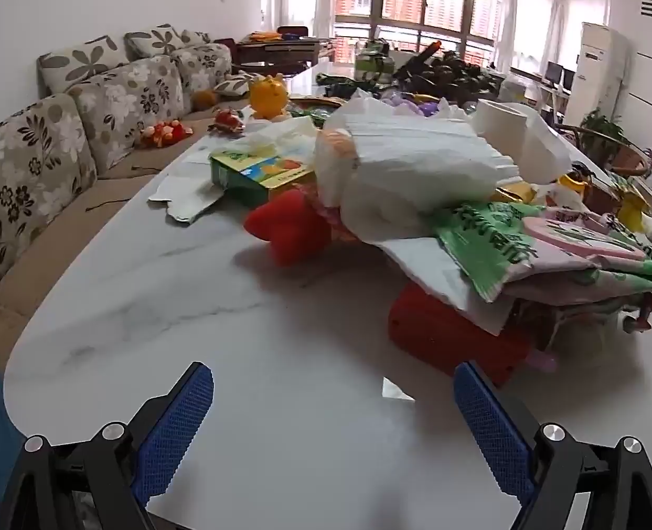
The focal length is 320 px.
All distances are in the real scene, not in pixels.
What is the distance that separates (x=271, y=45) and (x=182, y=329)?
3.16 m

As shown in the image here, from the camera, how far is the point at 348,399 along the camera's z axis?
0.483 ft

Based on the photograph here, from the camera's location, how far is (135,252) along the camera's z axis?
0.746ft

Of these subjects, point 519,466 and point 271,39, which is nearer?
point 519,466

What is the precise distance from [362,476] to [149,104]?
1.84 m

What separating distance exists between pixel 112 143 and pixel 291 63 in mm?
2057

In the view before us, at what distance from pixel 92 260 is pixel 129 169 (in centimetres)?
122.0

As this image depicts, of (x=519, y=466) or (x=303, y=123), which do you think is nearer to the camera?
(x=519, y=466)

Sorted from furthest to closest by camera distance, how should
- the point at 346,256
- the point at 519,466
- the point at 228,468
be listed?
the point at 346,256 → the point at 228,468 → the point at 519,466

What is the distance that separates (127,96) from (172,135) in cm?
34.9

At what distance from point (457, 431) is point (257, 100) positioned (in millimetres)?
367

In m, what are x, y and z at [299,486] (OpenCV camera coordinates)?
(-0.012, 0.094, 0.113)

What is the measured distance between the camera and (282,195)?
8.34 inches

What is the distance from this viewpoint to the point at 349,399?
0.15m

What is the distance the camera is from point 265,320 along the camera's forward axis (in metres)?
0.18

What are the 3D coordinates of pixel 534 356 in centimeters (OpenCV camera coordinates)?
(9.8, 4.2, 12.4)

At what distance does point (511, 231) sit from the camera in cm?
14.1

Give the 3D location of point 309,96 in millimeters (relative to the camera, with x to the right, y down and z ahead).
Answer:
(-27, -262, 453)

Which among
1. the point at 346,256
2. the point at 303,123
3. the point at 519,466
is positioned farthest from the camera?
the point at 303,123

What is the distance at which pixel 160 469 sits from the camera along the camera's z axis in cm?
6.3

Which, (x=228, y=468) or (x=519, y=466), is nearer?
(x=519, y=466)

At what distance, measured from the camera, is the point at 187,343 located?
0.551ft

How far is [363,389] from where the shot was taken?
15.2 centimetres
